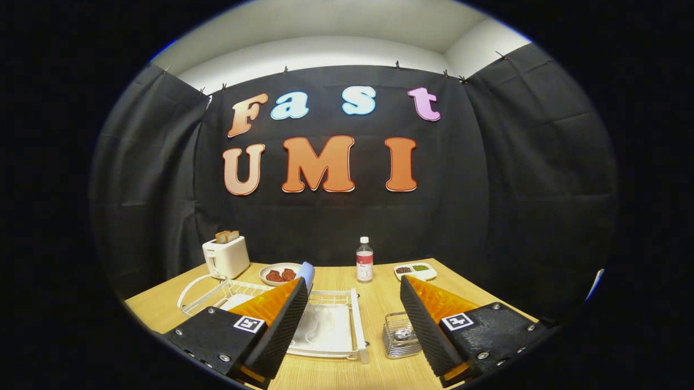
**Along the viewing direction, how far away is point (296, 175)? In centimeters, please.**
Close to 84.6 cm.

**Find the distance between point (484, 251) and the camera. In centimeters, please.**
About 73.9 cm.

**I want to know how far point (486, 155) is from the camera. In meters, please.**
The camera is 0.757 m from point (486, 155).

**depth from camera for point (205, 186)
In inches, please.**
The depth is 34.4 in.

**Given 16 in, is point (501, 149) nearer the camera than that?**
No.

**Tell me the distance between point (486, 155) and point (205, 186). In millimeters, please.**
I'd say 1619 mm.

